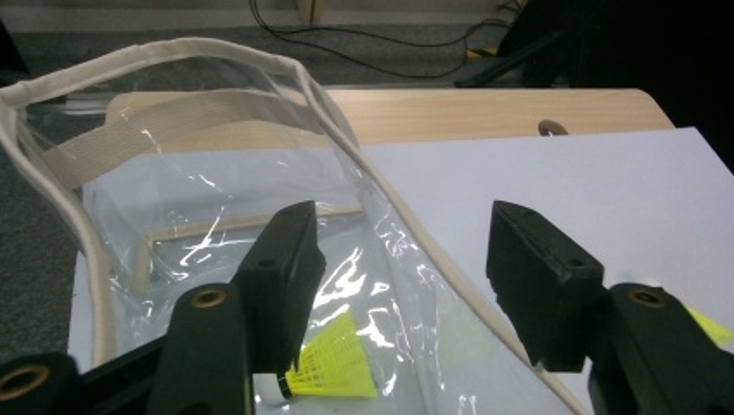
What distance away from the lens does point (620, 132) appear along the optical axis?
53.2 cm

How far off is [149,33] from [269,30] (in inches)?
16.63

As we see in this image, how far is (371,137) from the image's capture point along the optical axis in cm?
44.6

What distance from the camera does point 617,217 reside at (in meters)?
0.45

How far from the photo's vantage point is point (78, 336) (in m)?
0.27

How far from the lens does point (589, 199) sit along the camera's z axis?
0.45m

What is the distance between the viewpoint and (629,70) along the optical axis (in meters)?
1.27

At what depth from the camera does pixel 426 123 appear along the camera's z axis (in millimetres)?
480

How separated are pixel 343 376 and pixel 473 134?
1.120 ft

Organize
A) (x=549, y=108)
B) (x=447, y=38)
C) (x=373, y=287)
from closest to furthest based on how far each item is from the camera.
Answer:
(x=373, y=287)
(x=549, y=108)
(x=447, y=38)

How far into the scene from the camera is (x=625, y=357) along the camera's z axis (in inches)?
2.31

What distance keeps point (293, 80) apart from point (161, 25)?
1.50 metres

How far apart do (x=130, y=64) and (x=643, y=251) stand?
524mm

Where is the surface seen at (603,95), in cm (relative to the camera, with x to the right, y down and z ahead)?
(38.1, -18.1, 60.3)

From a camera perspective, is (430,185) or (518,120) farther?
(518,120)

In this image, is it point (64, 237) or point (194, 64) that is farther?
point (64, 237)

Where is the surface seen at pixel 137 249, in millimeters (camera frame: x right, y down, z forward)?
(-174, 32, 282)

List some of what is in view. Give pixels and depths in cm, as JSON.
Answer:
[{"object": "bag", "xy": [175, 130], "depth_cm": 24.6}]
